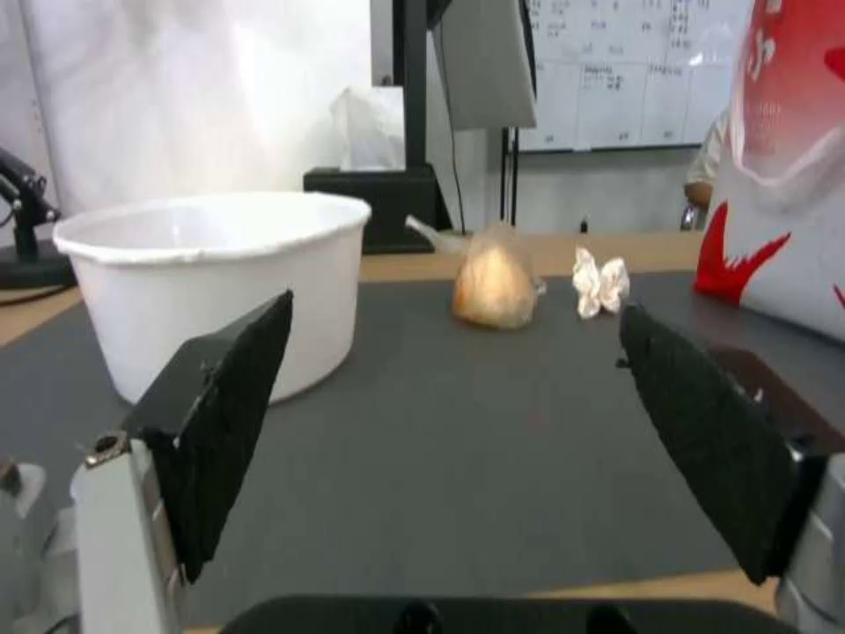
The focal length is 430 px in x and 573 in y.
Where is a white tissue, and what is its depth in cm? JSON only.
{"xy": [603, 289], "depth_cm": 44.0}
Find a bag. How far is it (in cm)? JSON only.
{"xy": [773, 247], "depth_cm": 39.9}
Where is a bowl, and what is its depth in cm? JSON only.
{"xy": [168, 271], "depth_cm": 23.6}
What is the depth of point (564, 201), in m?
3.157
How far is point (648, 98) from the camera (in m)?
2.913
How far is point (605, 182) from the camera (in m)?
3.162
